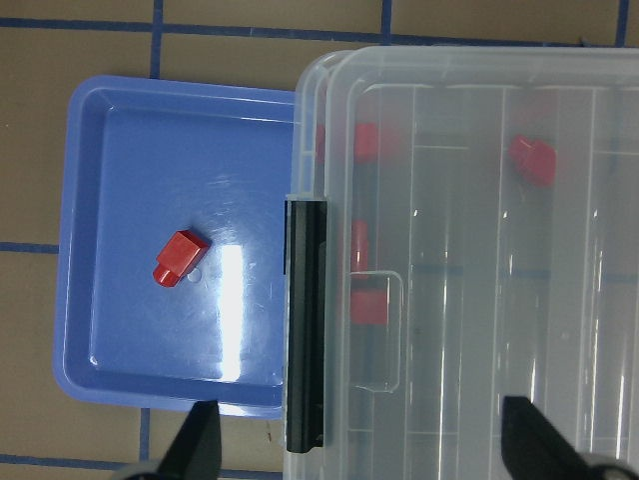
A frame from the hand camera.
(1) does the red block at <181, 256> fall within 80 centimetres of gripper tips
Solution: Yes.
